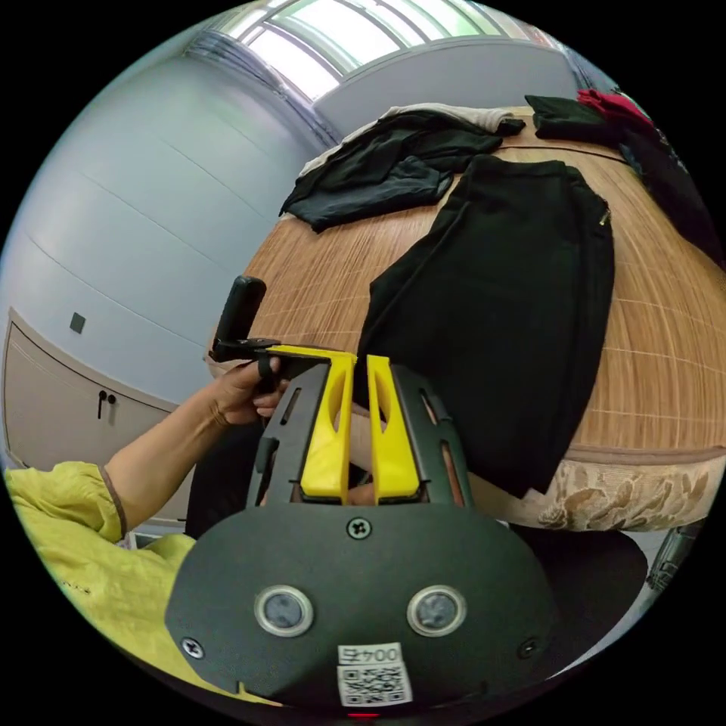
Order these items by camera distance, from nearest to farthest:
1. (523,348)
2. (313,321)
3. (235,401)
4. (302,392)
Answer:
(302,392) < (523,348) < (235,401) < (313,321)

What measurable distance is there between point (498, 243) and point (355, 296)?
0.24 m

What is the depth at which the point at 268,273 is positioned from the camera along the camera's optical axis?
0.69m

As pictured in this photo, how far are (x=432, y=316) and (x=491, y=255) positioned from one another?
4.83 inches

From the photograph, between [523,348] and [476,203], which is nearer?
[523,348]

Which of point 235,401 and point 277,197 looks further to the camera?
point 277,197

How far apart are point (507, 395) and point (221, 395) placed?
0.32 m

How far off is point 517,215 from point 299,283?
491 millimetres

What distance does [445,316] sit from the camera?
0.714 feet

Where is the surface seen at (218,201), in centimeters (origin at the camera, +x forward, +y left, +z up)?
(98.4, 102.4, 117.2)

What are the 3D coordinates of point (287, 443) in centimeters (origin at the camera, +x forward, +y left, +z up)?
(7.2, 2.8, -2.7)

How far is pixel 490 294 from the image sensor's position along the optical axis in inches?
8.00

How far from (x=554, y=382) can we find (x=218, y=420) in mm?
384

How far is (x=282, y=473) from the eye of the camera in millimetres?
62

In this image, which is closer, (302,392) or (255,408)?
(302,392)

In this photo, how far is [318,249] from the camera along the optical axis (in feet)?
1.76

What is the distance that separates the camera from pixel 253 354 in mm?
233

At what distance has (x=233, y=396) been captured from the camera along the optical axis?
0.23m

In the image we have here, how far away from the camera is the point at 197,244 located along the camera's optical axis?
0.99 meters

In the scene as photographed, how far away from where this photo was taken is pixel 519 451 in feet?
0.46

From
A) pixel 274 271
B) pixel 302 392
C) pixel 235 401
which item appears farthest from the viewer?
pixel 274 271

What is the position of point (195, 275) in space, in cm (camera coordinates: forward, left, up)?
(104.4, 110.7, 61.3)

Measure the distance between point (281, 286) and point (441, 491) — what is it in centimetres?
64.2
